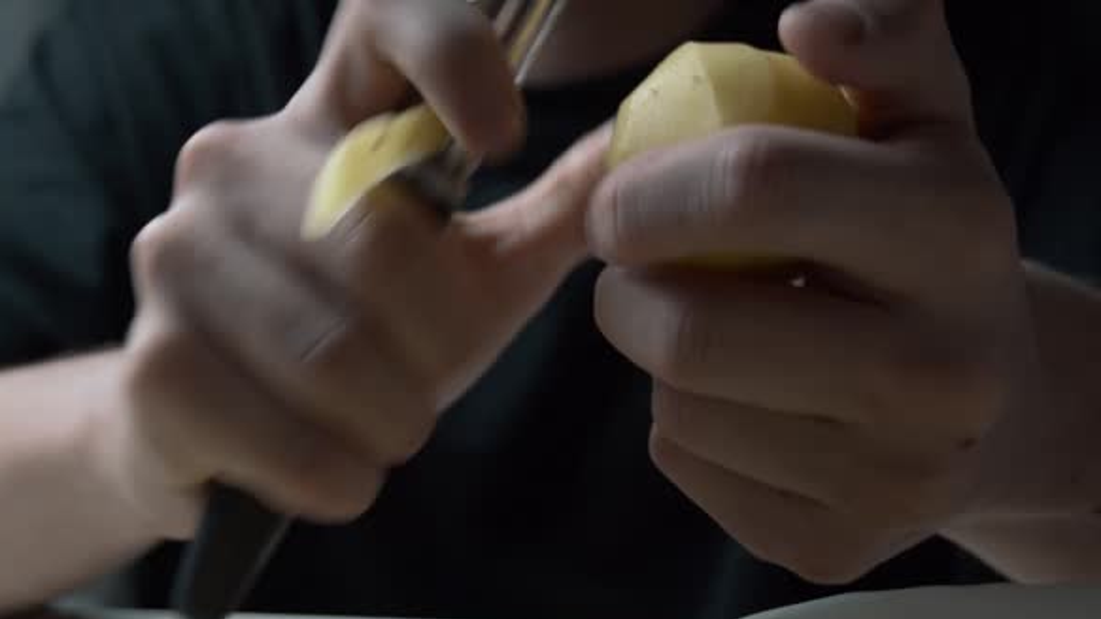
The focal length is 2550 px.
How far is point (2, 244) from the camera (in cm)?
92.4
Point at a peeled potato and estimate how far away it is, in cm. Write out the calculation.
Pixel: (724, 99)
Edges: (618, 110), (841, 91)
Apparent size = √((841 − 618)² + (110 − 91)²) = 224 px
True size ≈ 4.8 cm
Depth = focal length × true size / apparent size = 2550 × 4.8 / 224 = 54.6 cm
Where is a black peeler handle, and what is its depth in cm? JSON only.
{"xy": [225, 555], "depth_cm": 63.0}
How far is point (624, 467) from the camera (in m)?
0.91
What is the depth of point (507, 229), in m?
0.67
